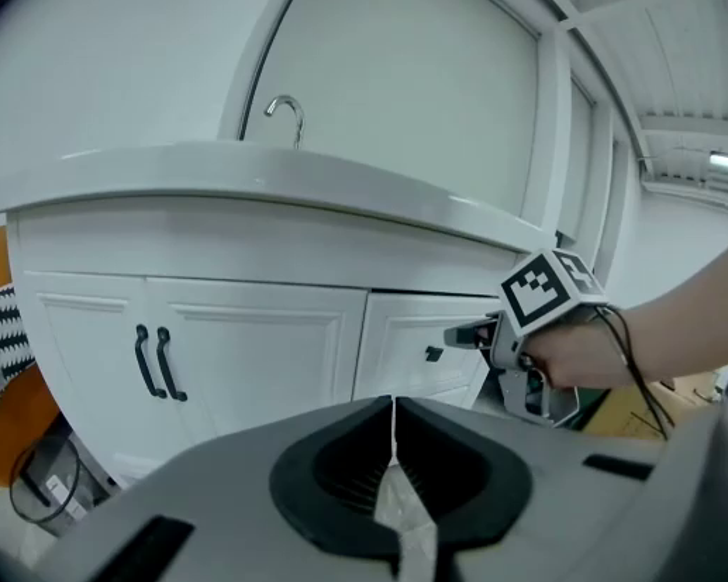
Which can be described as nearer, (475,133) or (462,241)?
(462,241)

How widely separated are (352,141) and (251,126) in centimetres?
41.7

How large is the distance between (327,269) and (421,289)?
0.484ft

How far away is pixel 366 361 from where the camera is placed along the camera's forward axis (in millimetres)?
338

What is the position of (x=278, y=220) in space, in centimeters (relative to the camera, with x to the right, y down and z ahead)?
(-10.0, -8.1, 23.5)

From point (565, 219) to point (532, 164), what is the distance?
728mm

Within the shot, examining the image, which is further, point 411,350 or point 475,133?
point 475,133

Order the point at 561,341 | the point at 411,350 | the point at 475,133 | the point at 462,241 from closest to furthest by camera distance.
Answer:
1. the point at 561,341
2. the point at 462,241
3. the point at 411,350
4. the point at 475,133

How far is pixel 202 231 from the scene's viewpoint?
0.214 metres

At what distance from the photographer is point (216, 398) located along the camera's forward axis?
0.287 m

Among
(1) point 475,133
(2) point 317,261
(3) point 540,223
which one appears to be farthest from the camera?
(3) point 540,223

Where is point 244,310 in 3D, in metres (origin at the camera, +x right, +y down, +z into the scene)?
(-0.154, 0.025, 0.260)

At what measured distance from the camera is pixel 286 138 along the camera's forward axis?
736mm

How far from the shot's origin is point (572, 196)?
1260mm

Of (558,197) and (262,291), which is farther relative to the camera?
(558,197)

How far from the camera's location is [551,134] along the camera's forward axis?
2.857 feet

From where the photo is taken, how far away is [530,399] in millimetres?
156

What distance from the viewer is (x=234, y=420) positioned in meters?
0.310

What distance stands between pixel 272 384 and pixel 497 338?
31.5 centimetres

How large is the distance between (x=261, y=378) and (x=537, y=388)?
1.163 ft

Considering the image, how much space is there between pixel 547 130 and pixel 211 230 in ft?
5.920

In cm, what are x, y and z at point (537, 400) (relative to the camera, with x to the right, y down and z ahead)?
(16.5, 10.8, 15.2)

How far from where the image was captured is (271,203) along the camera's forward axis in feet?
0.740
